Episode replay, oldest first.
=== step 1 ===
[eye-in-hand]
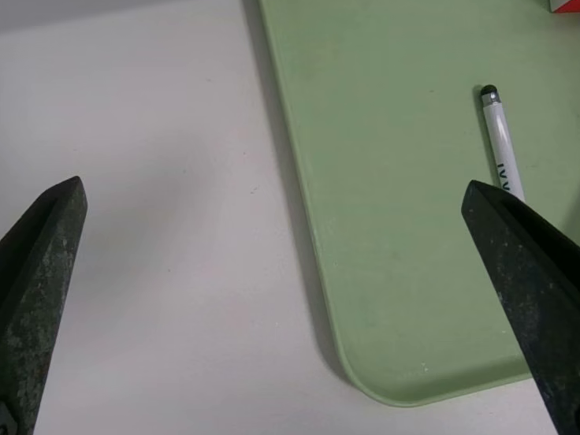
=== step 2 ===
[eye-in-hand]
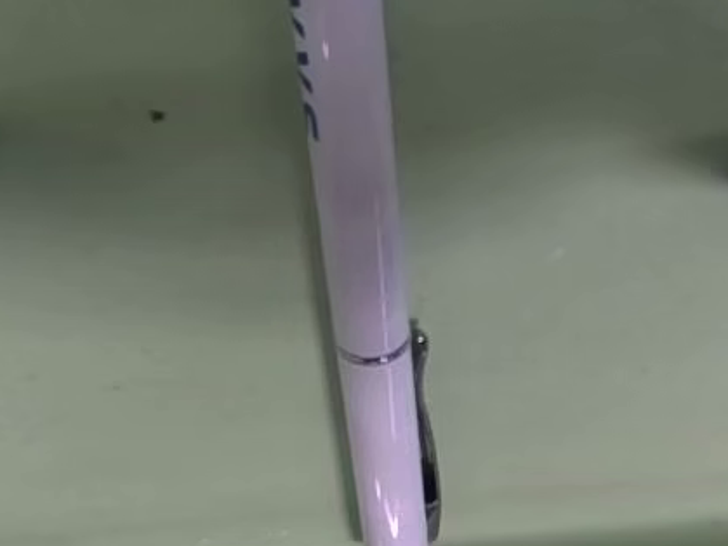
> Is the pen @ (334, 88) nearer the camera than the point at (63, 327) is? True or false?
True.
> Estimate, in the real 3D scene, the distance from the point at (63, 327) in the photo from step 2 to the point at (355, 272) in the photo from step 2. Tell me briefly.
Straight line: 3.9 centimeters.
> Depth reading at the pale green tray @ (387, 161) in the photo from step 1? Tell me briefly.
Roughly 27.2 centimeters.
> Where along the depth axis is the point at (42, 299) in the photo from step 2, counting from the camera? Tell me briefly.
About 13.8 centimeters from the camera.
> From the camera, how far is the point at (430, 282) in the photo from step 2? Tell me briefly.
14.1 centimeters from the camera.
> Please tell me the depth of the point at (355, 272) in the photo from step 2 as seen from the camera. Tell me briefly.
Maybe 13.1 centimeters.
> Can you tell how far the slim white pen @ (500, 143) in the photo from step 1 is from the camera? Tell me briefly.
The depth is 27.6 centimeters.
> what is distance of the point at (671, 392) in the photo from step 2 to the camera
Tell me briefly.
It's about 15.6 centimeters away.
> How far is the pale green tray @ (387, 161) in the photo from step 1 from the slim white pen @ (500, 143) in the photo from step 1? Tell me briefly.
~5.9 centimeters
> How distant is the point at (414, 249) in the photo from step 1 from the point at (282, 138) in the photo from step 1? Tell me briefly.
They're about 8.9 centimeters apart.
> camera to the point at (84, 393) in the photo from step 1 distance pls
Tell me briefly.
The depth is 23.9 centimeters.
